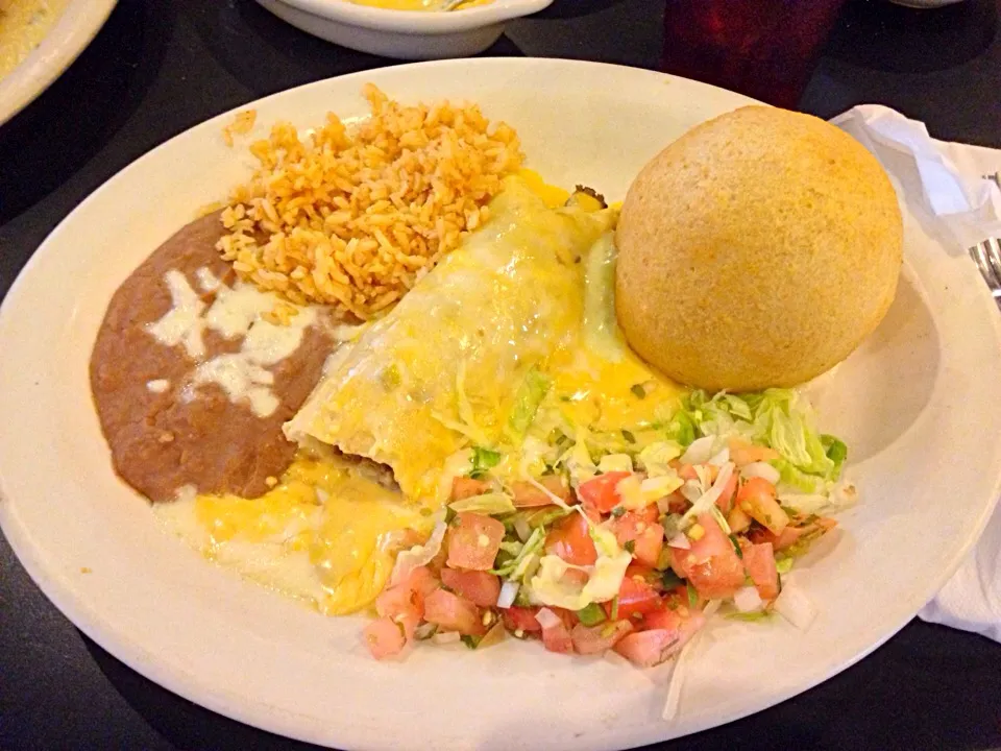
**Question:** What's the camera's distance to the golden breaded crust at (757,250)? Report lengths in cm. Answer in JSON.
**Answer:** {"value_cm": 32.6}

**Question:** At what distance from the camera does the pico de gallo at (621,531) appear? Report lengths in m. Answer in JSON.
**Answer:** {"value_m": 0.320}

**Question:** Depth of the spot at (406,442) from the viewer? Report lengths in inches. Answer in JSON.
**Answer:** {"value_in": 13.8}

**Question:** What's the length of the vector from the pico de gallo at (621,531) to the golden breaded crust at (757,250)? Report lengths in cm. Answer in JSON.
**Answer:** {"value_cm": 9.3}

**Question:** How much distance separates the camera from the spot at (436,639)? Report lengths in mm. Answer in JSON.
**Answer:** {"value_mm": 325}

